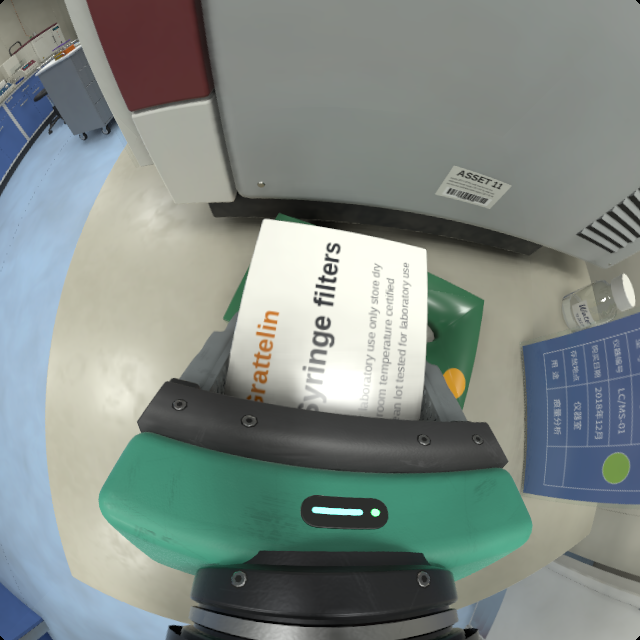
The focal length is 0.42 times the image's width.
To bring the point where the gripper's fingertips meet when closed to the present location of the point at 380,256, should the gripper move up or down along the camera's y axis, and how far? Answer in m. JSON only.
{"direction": "up", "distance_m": 0.044}

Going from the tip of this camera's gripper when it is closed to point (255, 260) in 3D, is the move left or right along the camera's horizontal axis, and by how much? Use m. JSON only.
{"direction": "left", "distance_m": 0.035}

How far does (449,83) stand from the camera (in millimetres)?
113

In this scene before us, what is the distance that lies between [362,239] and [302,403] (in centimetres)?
8.6

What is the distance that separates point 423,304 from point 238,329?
0.293ft

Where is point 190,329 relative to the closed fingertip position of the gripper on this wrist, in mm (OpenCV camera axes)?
(-149, -1, 116)

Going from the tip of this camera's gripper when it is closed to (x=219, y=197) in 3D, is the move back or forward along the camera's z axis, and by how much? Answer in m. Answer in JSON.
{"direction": "forward", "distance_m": 0.076}

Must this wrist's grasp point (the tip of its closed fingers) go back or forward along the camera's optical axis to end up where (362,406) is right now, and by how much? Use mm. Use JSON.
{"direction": "back", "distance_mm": 52}

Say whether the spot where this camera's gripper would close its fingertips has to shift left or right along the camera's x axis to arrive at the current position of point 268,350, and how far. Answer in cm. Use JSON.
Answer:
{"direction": "left", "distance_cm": 2.6}

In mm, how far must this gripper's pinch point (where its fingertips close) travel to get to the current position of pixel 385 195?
161

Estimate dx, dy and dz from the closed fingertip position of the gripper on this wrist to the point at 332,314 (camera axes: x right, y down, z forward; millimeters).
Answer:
(2, -14, -42)

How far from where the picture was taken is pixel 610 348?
0.581ft

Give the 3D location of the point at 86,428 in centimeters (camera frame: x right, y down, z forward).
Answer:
(-29.4, 13.7, 23.2)

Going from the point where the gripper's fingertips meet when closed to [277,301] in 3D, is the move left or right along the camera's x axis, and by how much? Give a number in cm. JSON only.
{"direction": "left", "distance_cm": 2.3}

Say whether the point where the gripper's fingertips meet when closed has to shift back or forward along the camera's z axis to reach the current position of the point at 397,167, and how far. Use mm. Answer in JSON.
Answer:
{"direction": "forward", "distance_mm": 35}

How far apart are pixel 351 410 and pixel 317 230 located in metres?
0.089

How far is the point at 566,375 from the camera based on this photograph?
233mm

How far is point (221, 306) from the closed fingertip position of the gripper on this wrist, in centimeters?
17.2

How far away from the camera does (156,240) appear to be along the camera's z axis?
30.4cm

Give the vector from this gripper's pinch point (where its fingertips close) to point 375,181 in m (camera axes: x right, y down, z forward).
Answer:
(0.046, -0.136, 0.055)
